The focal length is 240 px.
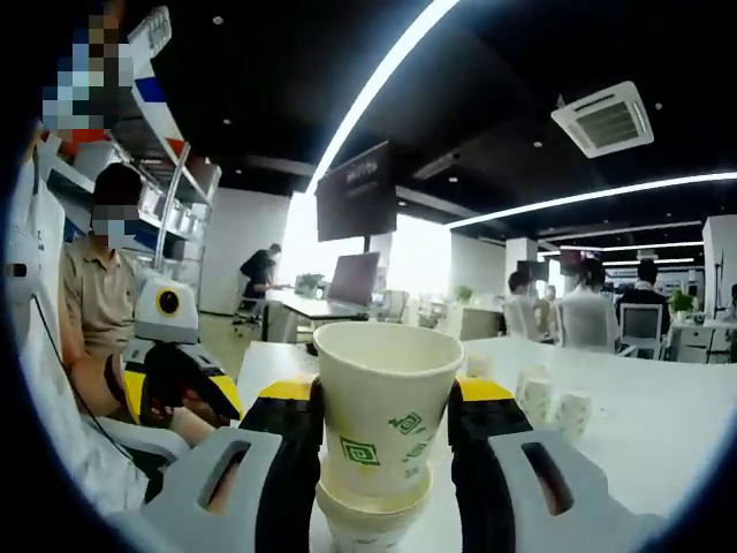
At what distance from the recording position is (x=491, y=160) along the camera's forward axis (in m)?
3.241

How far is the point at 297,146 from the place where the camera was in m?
3.339

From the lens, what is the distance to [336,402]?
88 mm

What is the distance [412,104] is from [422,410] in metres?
3.069

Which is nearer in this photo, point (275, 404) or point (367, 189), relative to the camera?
point (275, 404)

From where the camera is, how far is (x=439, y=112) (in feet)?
8.061

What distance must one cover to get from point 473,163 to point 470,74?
1815 millimetres

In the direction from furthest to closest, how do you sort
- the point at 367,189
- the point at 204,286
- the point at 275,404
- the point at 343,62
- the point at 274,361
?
the point at 204,286 → the point at 343,62 → the point at 367,189 → the point at 274,361 → the point at 275,404

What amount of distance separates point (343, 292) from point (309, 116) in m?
2.645

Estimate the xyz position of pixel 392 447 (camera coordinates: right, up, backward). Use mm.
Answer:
(4, -76, -83)

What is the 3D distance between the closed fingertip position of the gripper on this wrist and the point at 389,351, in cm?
1.4

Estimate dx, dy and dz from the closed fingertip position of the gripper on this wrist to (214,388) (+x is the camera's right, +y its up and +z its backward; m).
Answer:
(-0.138, -0.035, -0.008)

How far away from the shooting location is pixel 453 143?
3.044 meters

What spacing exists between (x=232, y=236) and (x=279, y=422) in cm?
509.3

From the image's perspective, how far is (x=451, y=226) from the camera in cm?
580.9

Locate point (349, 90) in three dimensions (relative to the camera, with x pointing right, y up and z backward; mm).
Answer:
(-356, 1955, -2129)

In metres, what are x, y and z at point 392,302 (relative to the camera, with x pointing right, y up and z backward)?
(0.139, -0.457, -3.336)

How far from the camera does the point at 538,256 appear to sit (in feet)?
18.666

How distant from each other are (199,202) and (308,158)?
193.1cm

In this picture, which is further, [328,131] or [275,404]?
[328,131]

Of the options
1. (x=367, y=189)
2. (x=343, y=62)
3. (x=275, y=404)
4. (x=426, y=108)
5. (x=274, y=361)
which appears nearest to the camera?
(x=275, y=404)

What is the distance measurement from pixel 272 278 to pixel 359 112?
2888mm

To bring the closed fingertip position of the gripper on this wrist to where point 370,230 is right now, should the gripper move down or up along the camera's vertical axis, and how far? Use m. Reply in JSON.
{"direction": "up", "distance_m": 0.209}

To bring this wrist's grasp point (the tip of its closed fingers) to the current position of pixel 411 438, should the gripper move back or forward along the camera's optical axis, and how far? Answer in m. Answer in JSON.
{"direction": "back", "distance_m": 0.043}

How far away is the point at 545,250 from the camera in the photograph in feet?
18.820

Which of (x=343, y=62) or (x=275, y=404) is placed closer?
(x=275, y=404)

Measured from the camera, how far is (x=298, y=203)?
4831 mm
